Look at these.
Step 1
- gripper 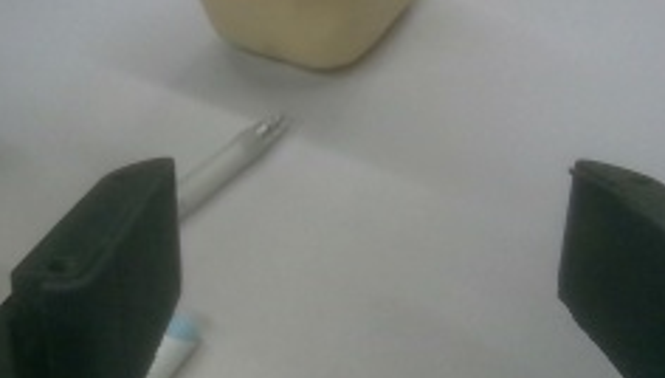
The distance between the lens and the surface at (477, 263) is 196 mm.
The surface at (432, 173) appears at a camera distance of 221 mm.
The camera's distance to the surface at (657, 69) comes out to 234 mm.
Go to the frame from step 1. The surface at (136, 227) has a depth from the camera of 78 mm.
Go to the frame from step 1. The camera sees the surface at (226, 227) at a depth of 222 mm.
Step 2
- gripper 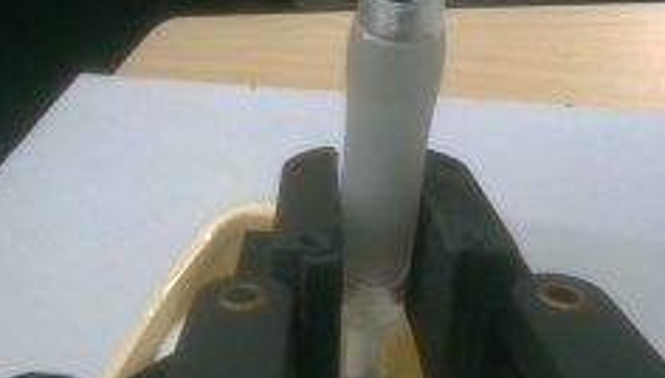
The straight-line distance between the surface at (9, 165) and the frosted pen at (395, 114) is 457 mm.
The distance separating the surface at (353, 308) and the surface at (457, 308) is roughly 23 mm.
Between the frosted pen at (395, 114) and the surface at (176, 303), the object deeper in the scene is the surface at (176, 303).
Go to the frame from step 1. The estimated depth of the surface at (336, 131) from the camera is 242 mm.
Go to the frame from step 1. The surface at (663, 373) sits 80 mm from the camera.
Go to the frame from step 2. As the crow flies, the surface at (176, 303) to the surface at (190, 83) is 299 mm.
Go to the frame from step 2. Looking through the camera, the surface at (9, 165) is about 457 mm away.
